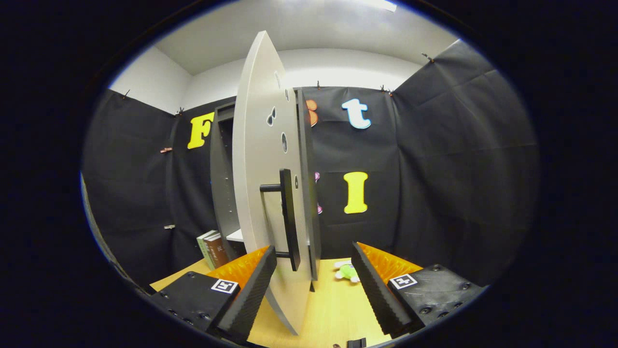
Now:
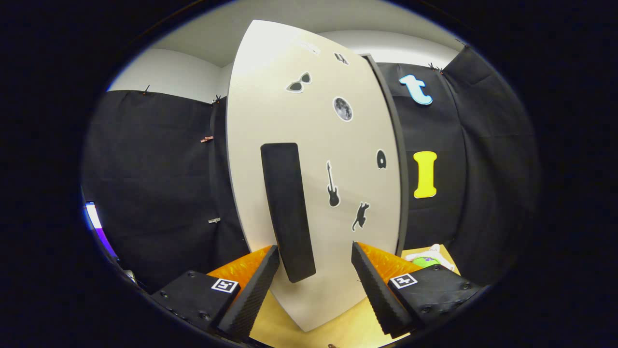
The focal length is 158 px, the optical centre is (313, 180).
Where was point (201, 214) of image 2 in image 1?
[158, 220]
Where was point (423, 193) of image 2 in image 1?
[354, 209]
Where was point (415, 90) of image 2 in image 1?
[355, 114]
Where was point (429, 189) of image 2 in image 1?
[360, 205]
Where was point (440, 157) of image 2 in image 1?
[371, 177]
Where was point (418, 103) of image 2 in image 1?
[355, 127]
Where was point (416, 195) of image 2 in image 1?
[346, 211]
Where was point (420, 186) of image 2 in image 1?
[350, 203]
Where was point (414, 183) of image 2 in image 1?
[343, 201]
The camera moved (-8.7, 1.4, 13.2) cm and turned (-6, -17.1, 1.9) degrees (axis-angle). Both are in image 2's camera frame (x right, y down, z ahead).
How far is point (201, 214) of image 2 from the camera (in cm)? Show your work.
In image 1: (158, 220)
Lens distortion: too large to triangulate
Depth by eye ~ 91.3 cm
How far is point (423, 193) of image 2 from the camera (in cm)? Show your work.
In image 1: (354, 209)
Lens distortion: too large to triangulate
Depth by eye ~ 74.1 cm
